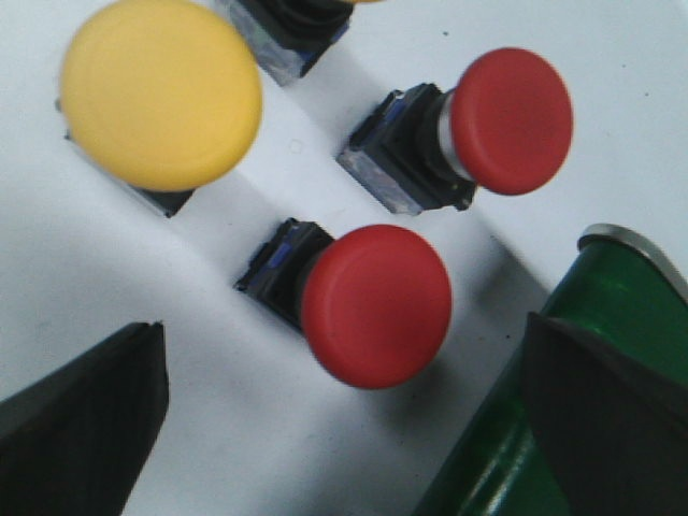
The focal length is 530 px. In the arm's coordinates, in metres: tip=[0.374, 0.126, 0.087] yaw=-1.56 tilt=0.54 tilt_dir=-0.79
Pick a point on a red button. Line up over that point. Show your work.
Red button: at (376, 303)
Spot straight below the gripper: (334, 381)
Error right in the image ≈ 0.009 m
Error up in the image ≈ 0.018 m
Image right, in the arm's axes = (cos(yaw), sin(yaw)) = (cos(-1.56), sin(-1.56)) = (0.011, -1.000)
Image up, in the arm's axes = (-sin(yaw), cos(yaw)) = (1.000, 0.011)
Move = error right × image right + error up × image up = 0.009 × (0.011, -1.000) + 0.018 × (1.000, 0.011) = (0.018, -0.009) m
Target = tip + move = (0.374, 0.126) + (0.018, -0.009) = (0.392, 0.117) m
Length of the move = √(0.018² + (-0.009)²) = 0.02012 m
Lined up already (within 0.02 m)? 0.02012 ≥ 0.02, so no
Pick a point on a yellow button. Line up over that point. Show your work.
Yellow button: at (161, 99)
Spot straight below the gripper: (334, 381)
Error right in the image ≈ -0.039 m
Error up in the image ≈ 0.058 m
Image right, in the arm's axes = (cos(yaw), sin(yaw)) = (cos(-1.56), sin(-1.56)) = (0.011, -1.000)
Image up, in the arm's axes = (-sin(yaw), cos(yaw)) = (1.000, 0.011)
Move = error right × image right + error up × image up = -0.039 × (0.011, -1.000) + 0.058 × (1.000, 0.011) = (0.058, 0.040) m
Target = tip + move = (0.374, 0.126) + (0.058, 0.040) = (0.432, 0.166) m
Length of the move = √(0.058² + 0.040²) = 0.070 m
Lined up already (within 0.02 m)? 0.070 ≥ 0.02, so no
